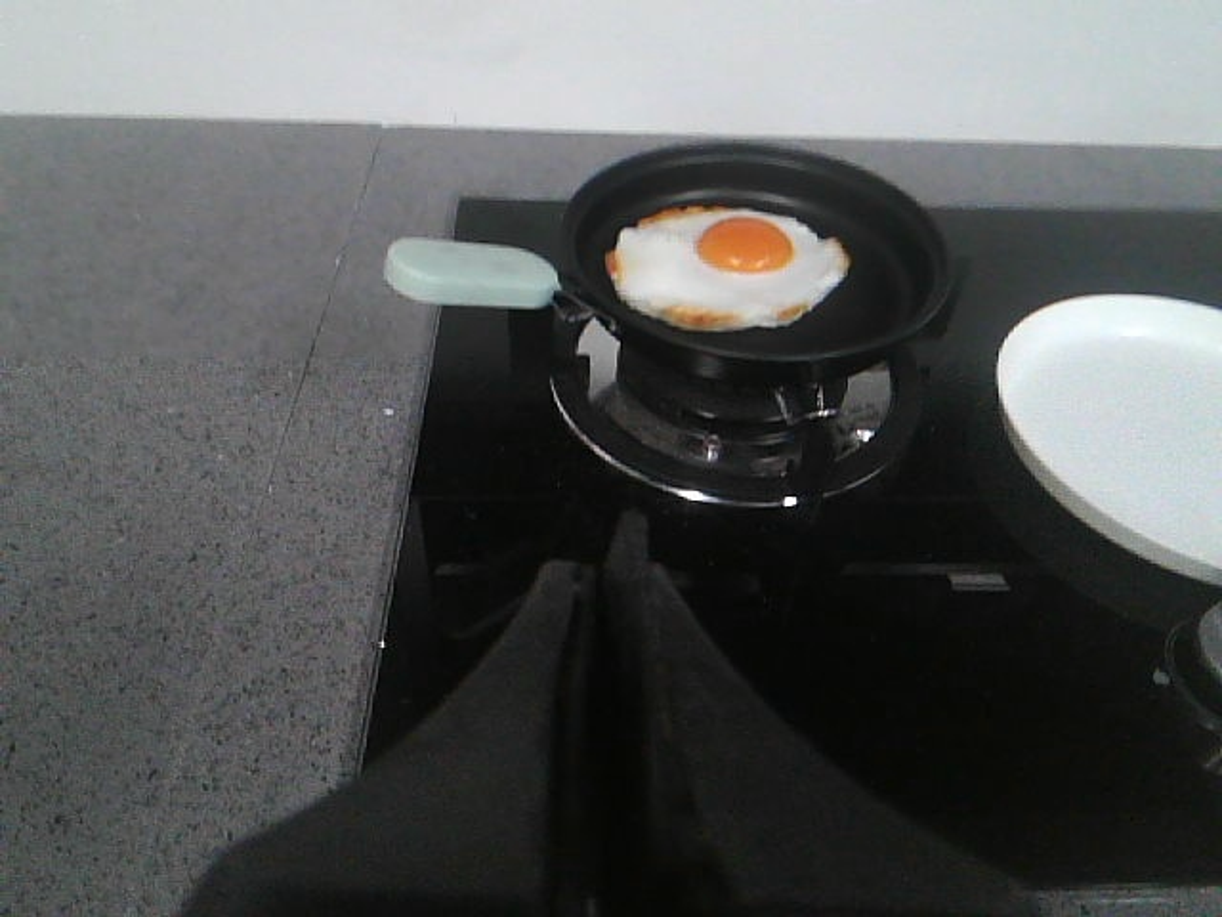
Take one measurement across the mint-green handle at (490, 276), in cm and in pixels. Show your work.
Actual size ~ 6.4 cm
Opposite edges: (384, 267), (557, 282)
Size in the image = sqrt((557 - 384)**2 + (282 - 267)**2) = 174 px
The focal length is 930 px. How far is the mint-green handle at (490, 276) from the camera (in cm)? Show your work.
Distance from the camera = focal length * actual size / size in the image = 930 * 6.4 / 174 = 34.2 cm
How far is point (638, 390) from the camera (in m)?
0.43
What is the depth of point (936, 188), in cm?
62.0
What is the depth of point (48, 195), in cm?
57.1
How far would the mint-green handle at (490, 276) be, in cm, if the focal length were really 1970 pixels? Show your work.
Distance from the camera = focal length * actual size / size in the image = 1970 * 6.4 / 174 = 72.5 cm
